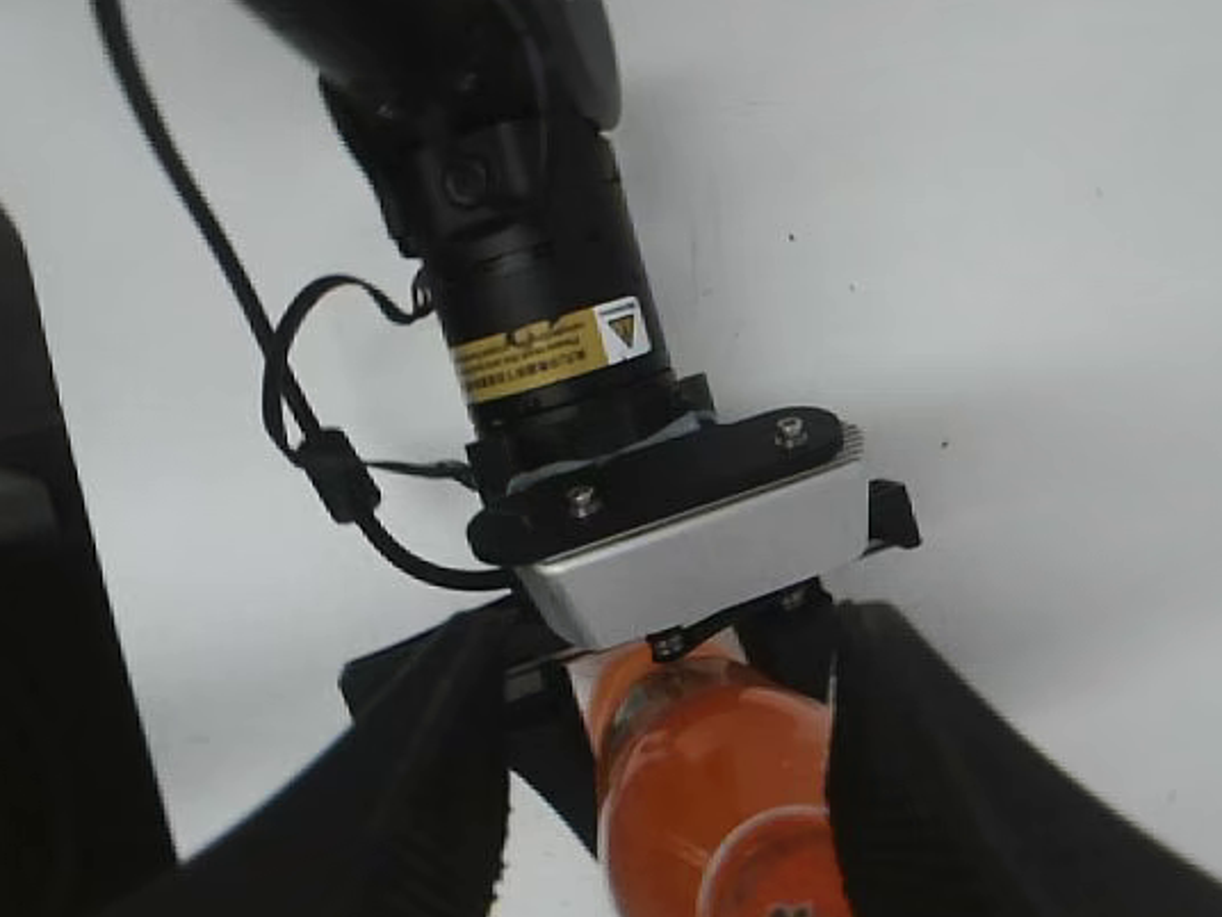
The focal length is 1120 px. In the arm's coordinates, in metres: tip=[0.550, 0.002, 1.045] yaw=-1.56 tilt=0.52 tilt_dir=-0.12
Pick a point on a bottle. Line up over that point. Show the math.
Bottle: at (721, 872)
Where the gripper would land: (635, 634)
Offset right in the image ≈ 0.009 m
Offset up in the image ≈ -0.028 m
Image right, in the arm's axes = (cos(yaw), sin(yaw)) = (cos(-1.56), sin(-1.56)) = (0.011, -1.000)
Image up, in the arm's axes = (-sin(yaw), cos(yaw)) = (1.000, 0.011)
Move = offset right · image right + offset up · image up = 0.009 · (0.011, -1.000) + (-0.028) · (1.000, 0.011) = (-0.028, -0.009) m
Target = tip + move = (0.550, 0.002) + (-0.028, -0.009) = (0.522, -0.007) m
Length of the move = √((-0.028)² + (-0.009)²) = 0.029 m
Lined up already (within 0.02 m)? 0.029 ≥ 0.02, so no
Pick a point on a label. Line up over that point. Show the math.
Label: at (539, 354)
Where the gripper would land: (635, 634)
Offset right in the image ≈ -0.019 m
Offset up in the image ≈ 0.061 m
Image right, in the arm's axes = (cos(yaw), sin(yaw)) = (cos(-1.56), sin(-1.56)) = (0.011, -1.000)
Image up, in the arm's axes = (-sin(yaw), cos(yaw)) = (1.000, 0.011)
Move = offset right · image right + offset up · image up = -0.019 · (0.011, -1.000) + 0.061 · (1.000, 0.011) = (0.061, 0.020) m
Target = tip + move = (0.550, 0.002) + (0.061, 0.020) = (0.611, 0.022) m
Length of the move = √(0.061² + 0.020²) = 0.064 m
Lined up already (within 0.02 m)? 0.064 ≥ 0.02, so no
